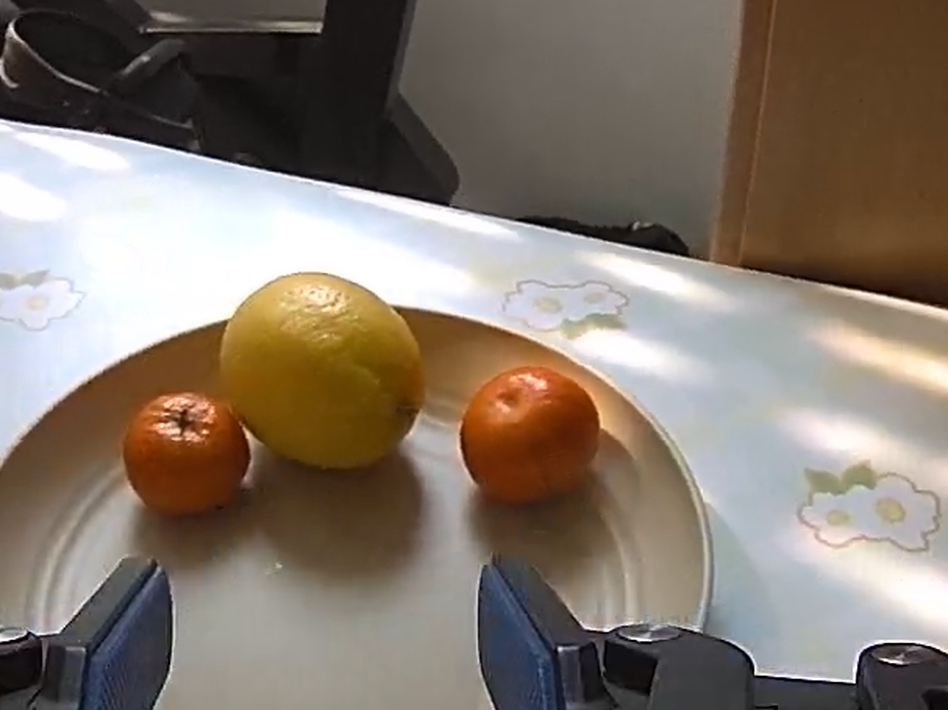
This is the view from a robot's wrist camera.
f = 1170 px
<question>If a pointer landed on the tangerine at [530, 431] when it was meant for the lemon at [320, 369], which direction would correct it, right or left?</question>
<answer>left</answer>
<question>Which side of the lemon, left or right from the camera's view, can a gripper come in from sideways with no risk of bumping the tangerine at [530, 431]?</question>
<answer>left</answer>
